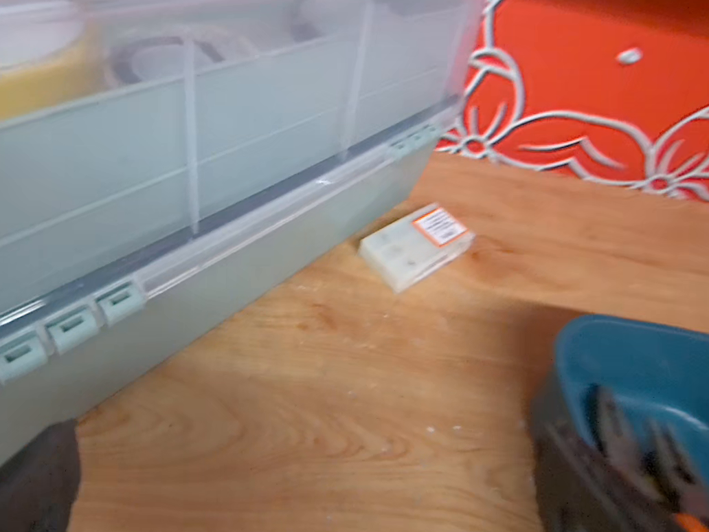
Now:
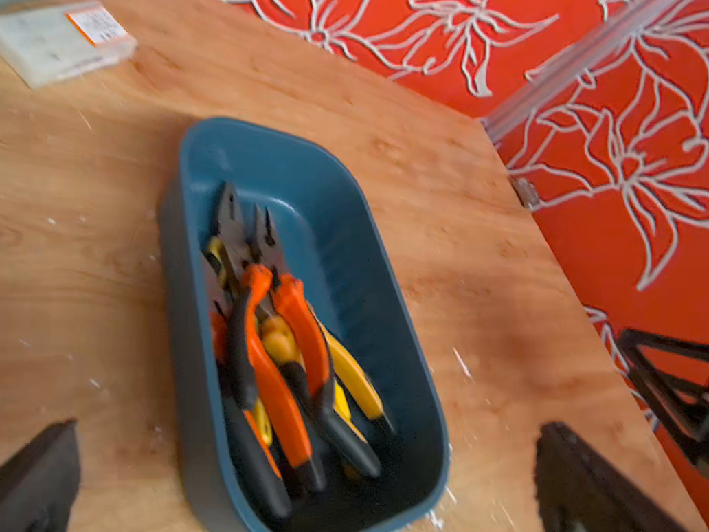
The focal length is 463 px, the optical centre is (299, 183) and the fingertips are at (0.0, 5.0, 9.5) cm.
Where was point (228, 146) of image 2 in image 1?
[599, 345]
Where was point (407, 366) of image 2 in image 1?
out of view
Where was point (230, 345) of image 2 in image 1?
out of view
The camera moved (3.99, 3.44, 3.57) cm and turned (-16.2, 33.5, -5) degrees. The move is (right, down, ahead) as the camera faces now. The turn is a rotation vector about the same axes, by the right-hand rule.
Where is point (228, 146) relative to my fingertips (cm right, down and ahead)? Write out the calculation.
In image 1: (599, 345)
Lens distortion: small, but non-square pixels can throw off triangulation
Estimated depth ≈ 34.7 cm
Right of the camera ≈ -5.3 cm
Down from the camera ≈ -2.6 cm
Offset = (right, down, depth) − fingertips = (-5.3, -2.6, 34.7) − (0.0, 5.0, 9.5) = (-5.3, -7.6, 25.2) cm
Between the fingers? no
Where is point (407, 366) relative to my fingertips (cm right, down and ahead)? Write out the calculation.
In image 1: out of view, so can't triangulate
Estimated depth ≈ 31.5 cm
Right of the camera ≈ 7.4 cm
Down from the camera ≈ 11.7 cm
Offset = (right, down, depth) − fingertips = (7.4, 11.7, 31.5) − (0.0, 5.0, 9.5) = (7.4, 6.7, 22.0) cm
Between the fingers? no
